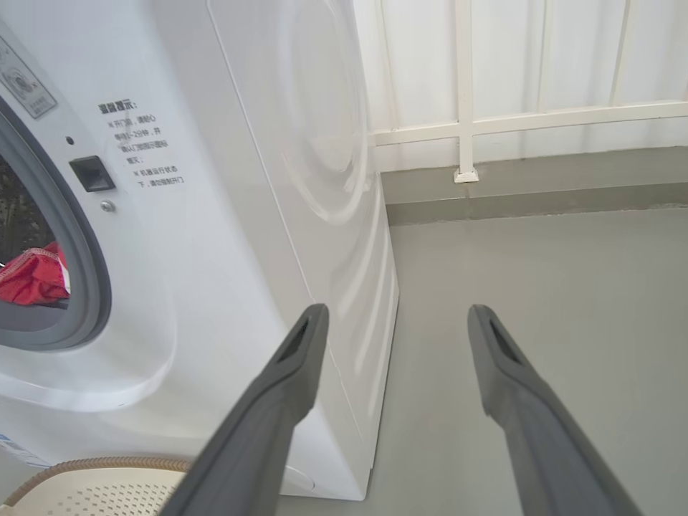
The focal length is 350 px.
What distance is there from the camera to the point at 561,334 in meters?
0.631

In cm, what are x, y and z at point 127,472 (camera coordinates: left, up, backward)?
(28.0, -27.8, -46.0)

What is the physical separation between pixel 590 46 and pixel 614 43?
0.204ft

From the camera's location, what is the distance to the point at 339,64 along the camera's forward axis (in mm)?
464

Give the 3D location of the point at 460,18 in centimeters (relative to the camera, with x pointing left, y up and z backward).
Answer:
(-30.1, 61.8, -91.9)

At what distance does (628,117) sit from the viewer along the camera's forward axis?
0.956 metres

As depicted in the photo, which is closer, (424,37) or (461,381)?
(461,381)

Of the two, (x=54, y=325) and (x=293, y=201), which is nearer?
(x=293, y=201)

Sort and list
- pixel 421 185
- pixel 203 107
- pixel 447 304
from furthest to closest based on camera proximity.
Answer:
pixel 421 185 > pixel 447 304 > pixel 203 107

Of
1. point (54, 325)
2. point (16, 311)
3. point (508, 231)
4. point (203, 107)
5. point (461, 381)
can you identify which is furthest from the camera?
point (508, 231)

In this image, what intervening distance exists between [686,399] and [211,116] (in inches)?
28.46

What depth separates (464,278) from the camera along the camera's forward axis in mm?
844

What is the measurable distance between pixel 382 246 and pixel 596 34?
0.904 metres

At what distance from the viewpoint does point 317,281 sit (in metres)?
0.346

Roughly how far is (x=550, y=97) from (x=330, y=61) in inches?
36.20

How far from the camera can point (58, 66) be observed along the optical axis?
0.199 m

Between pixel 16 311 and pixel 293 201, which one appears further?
pixel 16 311

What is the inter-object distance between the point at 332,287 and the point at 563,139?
3.857ft

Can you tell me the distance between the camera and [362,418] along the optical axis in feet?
1.515

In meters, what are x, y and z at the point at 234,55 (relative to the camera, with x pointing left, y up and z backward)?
(0.068, 0.127, -0.239)

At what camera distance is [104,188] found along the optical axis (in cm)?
25.9

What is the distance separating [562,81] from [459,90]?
0.318 metres

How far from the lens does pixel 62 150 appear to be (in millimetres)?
254
